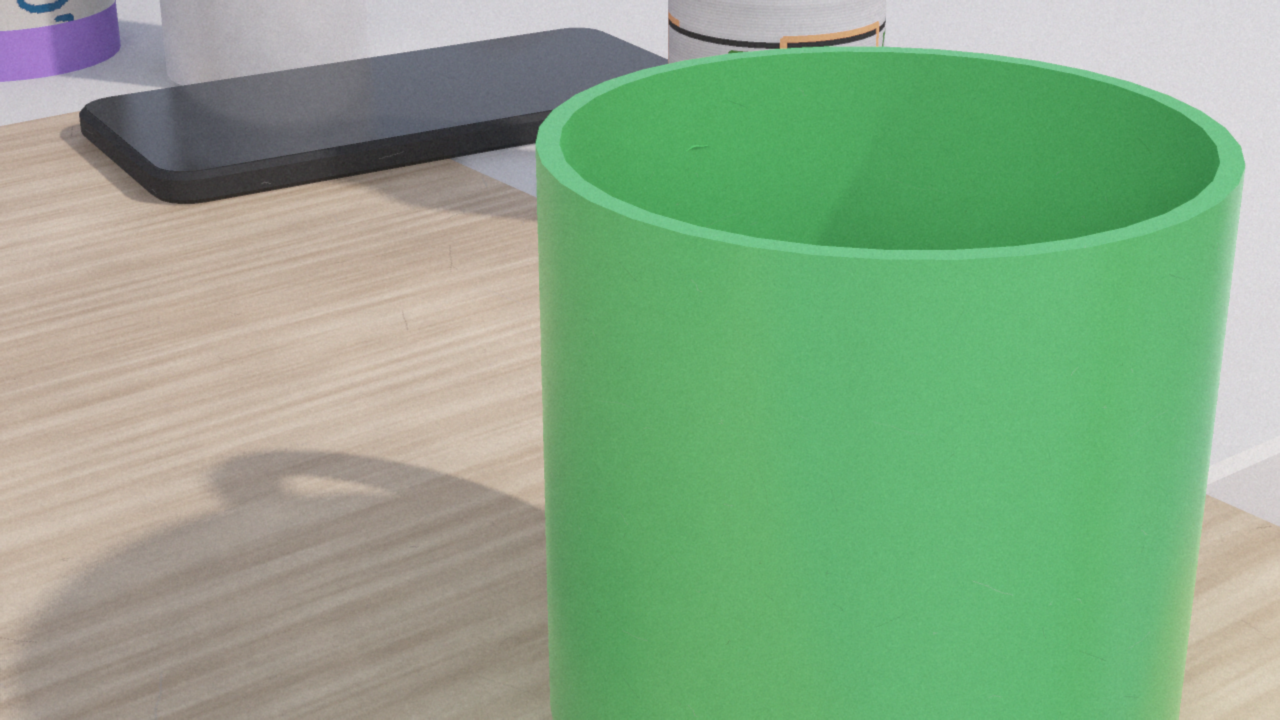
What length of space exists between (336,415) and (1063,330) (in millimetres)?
187

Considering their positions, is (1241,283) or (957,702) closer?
(957,702)

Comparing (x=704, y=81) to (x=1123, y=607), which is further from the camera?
(x=704, y=81)

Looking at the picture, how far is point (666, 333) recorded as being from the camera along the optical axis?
23.1cm

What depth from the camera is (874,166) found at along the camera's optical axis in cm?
30.2

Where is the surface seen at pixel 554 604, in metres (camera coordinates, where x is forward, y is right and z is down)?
(0.272, -0.012, 0.033)

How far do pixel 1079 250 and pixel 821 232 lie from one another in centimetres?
8.9

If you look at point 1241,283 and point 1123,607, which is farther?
point 1241,283

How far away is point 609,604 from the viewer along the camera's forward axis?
10.01 inches

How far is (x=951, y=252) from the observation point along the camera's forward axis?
219 millimetres

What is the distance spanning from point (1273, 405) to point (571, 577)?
0.177 m

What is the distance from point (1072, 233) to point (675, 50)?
0.600 ft

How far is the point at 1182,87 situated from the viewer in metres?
0.579

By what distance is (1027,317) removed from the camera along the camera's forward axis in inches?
8.71

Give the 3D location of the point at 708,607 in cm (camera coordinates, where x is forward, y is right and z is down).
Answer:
(24.2, 0.8, 3.0)

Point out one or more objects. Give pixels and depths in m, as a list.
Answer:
- mug (877,393): 0.223 m

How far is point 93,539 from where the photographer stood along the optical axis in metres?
0.335

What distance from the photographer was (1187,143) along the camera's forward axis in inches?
10.44
